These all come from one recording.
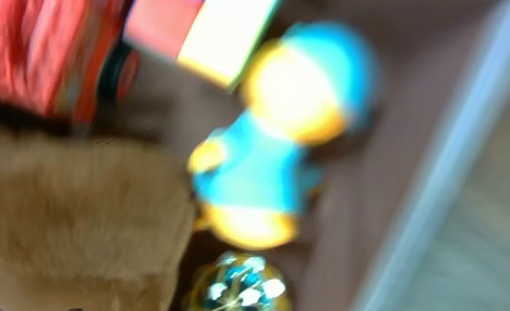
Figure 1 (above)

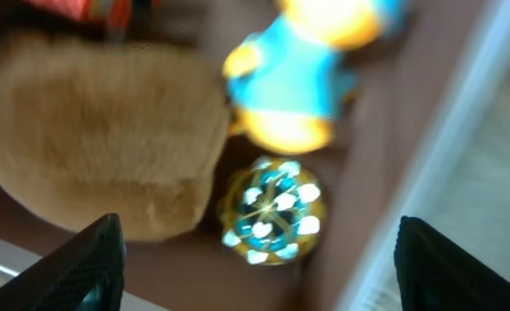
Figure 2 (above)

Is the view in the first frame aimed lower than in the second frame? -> No
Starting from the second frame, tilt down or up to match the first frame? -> Up
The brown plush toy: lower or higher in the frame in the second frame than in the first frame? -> Higher
